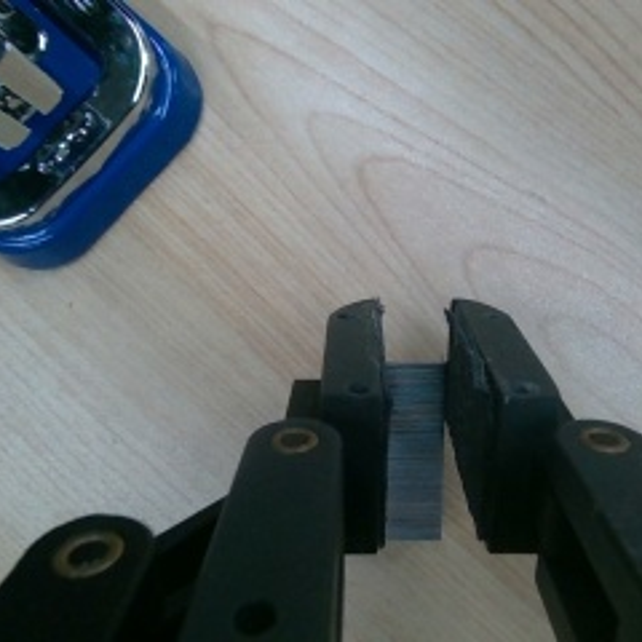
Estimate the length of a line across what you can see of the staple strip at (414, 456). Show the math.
Real size ≈ 2.8 cm
Endpoints: (414, 365), (414, 539)
Size in pixels = 539 − 365 = 174 px
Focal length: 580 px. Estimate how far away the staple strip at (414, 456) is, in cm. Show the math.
Distance = focal length × real size ÷ size in pixels = 580 × 2.8 ÷ 174 = 9.3 cm
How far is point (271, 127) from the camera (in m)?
0.127
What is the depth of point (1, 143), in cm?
9.7
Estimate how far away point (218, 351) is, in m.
0.124
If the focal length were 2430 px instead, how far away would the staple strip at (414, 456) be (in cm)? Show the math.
Distance = focal length × real size ÷ size in pixels = 2430 × 2.8 ÷ 174 = 39.1 cm
